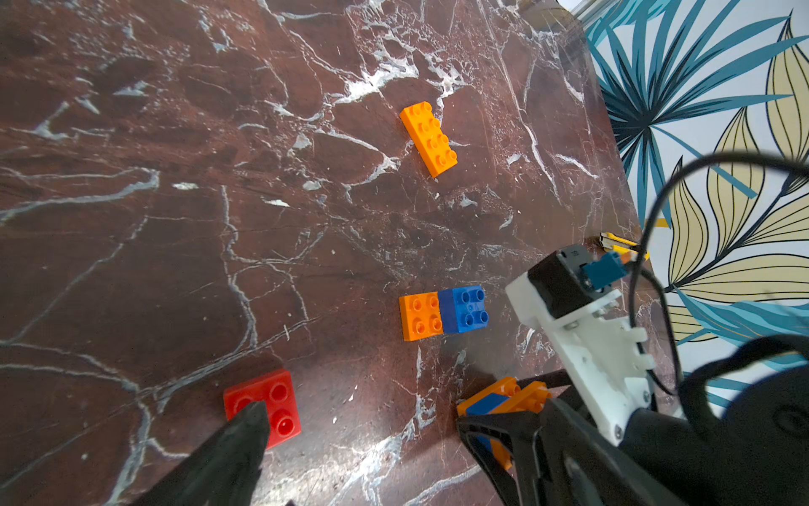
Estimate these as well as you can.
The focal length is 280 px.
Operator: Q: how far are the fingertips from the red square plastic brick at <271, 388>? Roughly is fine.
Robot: 3 inches
